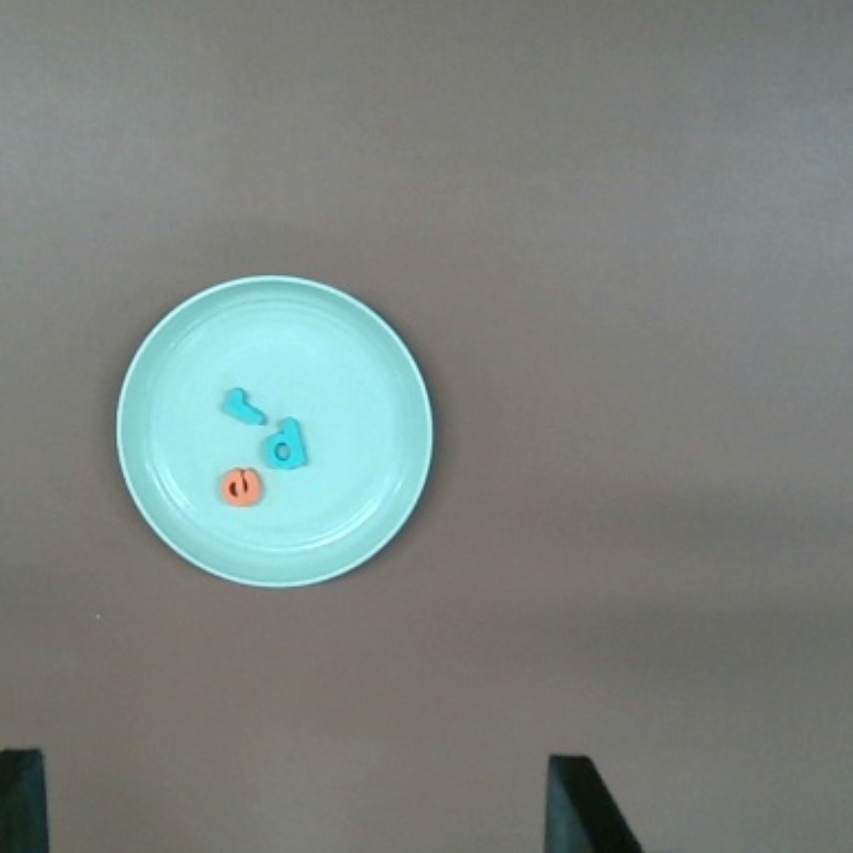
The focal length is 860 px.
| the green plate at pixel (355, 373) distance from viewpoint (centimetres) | 54.7 |
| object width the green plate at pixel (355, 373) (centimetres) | 20.0 |
